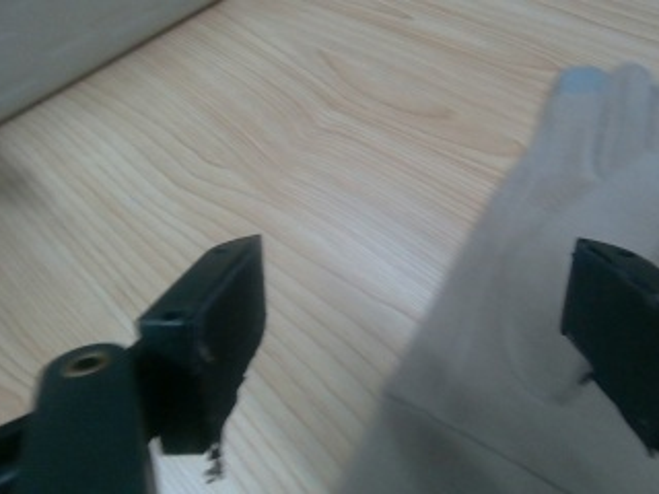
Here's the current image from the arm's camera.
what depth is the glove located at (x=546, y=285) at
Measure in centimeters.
The camera is 15.8 centimeters from the glove located at (x=546, y=285).

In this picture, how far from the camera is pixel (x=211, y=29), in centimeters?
I'd estimate 30.1 centimeters.

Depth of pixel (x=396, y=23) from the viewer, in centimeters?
About 27.1 centimeters from the camera.

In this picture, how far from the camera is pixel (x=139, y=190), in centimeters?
Maybe 22.6 centimeters.

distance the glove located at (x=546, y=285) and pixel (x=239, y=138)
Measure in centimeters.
Roughly 16.3 centimeters in a straight line.

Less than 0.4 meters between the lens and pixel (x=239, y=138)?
Yes

